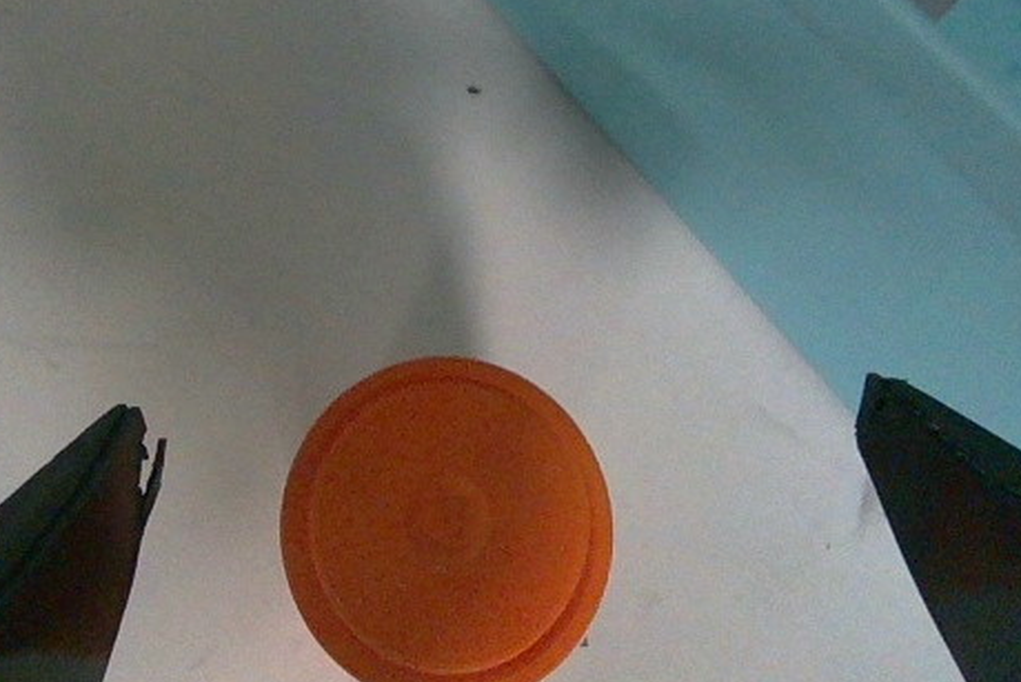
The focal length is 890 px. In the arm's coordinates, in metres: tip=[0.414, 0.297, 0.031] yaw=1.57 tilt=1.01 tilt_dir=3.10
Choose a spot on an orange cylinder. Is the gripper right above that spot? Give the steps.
Orange cylinder: at (449, 525)
Where the gripper would land: (441, 456)
Error right in the picture ≈ 0.001 m
Error up in the picture ≈ -0.009 m
Picture right, in the arm's axes = (cos(yaw), sin(yaw)) = (cos(1.57), sin(1.57)) = (0.001, 1.000)
Picture up, in the arm's axes = (-sin(yaw), cos(yaw)) = (-1.000, 0.001)
Move = error right * picture right + error up * picture up = 0.001 * (0.001, 1.000) + (-0.009) * (-1.000, 0.001) = (0.009, 0.001) m
New position = tip + move = (0.414, 0.297) + (0.009, 0.001) = (0.423, 0.298) m
Length of the move = sqrt(0.009^2 + 0.001^2) = 0.009 m
Lined up (within 0.02 m)? 0.009 < 0.02, so yes
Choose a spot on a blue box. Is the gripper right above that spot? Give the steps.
Blue box: at (751, 114)
Where the gripper would land: (441, 456)
Error right in the picture ≈ 0.065 m
Error up in the picture ≈ 0.074 m
Picture right, in the arm's axes = (cos(yaw), sin(yaw)) = (cos(1.57), sin(1.57)) = (0.001, 1.000)
Picture up, in the arm's axes = (-sin(yaw), cos(yaw)) = (-1.000, 0.001)
Move = error right * picture right + error up * picture up = 0.065 * (0.001, 1.000) + 0.074 * (-1.000, 0.001) = (-0.074, 0.065) m
New position = tip + move = (0.414, 0.297) + (-0.074, 0.065) = (0.340, 0.362) m
Length of the move = sqrt((-0.074)^2 + 0.065^2) = 0.098 m
Lined up (within 0.02 m)? 0.098 >= 0.02, so no
